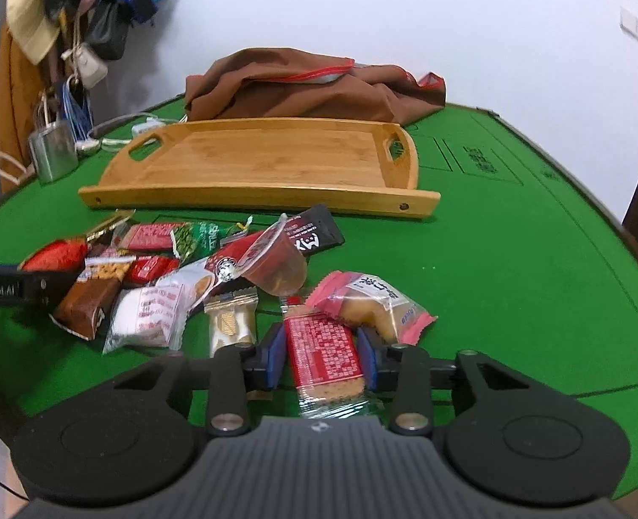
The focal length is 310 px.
range to the pink pastry pack at pixel column 371, row 298: 0.15 m
nearer the camera, the empty wooden tray at pixel column 257, row 197 or the red wafer pack at pixel column 325, row 349: the red wafer pack
the spot at column 413, row 420 distance to camera: 0.06 m
the spot at column 310, row 287 camera distance: 0.21 m
